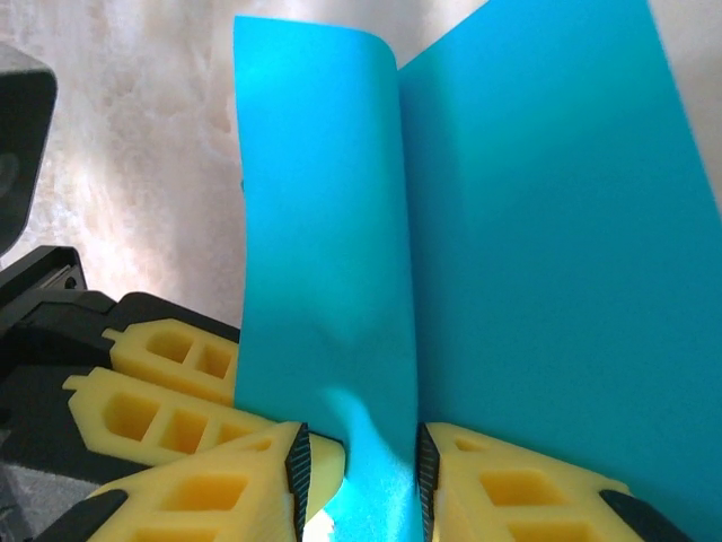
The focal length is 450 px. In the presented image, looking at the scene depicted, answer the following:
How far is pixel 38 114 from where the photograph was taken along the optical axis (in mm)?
89

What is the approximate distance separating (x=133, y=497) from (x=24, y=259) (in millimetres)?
103

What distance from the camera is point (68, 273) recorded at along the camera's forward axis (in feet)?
0.45

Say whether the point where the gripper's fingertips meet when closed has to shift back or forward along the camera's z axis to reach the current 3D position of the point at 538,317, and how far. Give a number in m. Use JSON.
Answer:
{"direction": "back", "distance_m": 0.020}

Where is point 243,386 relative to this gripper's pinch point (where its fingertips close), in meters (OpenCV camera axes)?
(-0.029, -0.009, 0.013)

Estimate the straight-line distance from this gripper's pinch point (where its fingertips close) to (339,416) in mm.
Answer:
9

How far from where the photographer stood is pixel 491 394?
8.1cm

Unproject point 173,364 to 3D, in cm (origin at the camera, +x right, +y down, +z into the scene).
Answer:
(-4.6, 2.2, 10.9)

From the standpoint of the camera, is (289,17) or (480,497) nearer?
(480,497)

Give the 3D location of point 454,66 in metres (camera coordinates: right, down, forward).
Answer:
(0.016, -0.037, 0.078)

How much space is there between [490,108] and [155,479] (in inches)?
3.14

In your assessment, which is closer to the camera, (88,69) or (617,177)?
(617,177)

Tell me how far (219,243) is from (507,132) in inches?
4.03

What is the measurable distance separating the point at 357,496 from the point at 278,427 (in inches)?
1.20

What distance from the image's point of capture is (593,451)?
0.07 meters

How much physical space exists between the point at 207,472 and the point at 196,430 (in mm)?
32

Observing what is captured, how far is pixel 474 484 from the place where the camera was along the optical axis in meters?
0.07

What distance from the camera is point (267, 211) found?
91mm

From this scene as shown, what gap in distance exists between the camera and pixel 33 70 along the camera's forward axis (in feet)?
0.27

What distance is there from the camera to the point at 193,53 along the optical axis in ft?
0.44

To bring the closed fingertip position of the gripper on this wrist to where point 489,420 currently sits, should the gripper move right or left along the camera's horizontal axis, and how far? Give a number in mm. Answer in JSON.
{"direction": "right", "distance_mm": 23}

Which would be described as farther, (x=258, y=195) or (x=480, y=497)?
(x=258, y=195)

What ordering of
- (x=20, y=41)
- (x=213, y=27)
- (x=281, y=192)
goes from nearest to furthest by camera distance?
(x=281, y=192) < (x=213, y=27) < (x=20, y=41)

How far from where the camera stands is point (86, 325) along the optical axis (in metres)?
0.11

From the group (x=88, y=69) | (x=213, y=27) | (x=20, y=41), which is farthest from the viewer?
(x=20, y=41)

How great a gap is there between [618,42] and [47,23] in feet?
0.89

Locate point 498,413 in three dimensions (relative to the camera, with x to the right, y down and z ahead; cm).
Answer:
(2.5, 2.5, 8.1)
